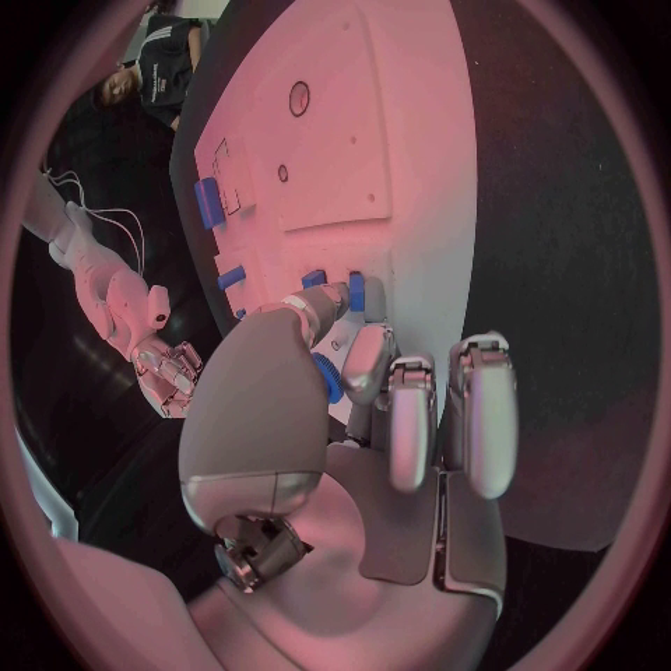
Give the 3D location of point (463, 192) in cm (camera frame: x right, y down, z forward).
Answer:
(6.8, -6.3, 7.9)

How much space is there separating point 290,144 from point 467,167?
0.13 metres

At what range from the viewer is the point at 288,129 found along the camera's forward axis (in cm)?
11.4

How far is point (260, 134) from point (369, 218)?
13.2 centimetres

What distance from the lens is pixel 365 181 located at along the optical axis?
104mm

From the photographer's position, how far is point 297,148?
118mm

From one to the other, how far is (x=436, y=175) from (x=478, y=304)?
0.222 ft

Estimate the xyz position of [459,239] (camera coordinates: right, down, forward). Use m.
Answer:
(0.070, -0.045, 0.093)

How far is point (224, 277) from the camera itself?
8.81 inches

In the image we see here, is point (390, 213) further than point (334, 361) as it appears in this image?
No

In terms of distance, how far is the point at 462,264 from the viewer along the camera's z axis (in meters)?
0.10

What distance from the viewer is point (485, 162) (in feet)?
0.21

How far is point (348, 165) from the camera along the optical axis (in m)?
0.10

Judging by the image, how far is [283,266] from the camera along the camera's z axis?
20.1cm

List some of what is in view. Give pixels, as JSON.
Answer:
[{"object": "small blue peg", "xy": [329, 376]}]

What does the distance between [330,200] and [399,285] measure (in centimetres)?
7.0

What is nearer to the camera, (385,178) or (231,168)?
(385,178)
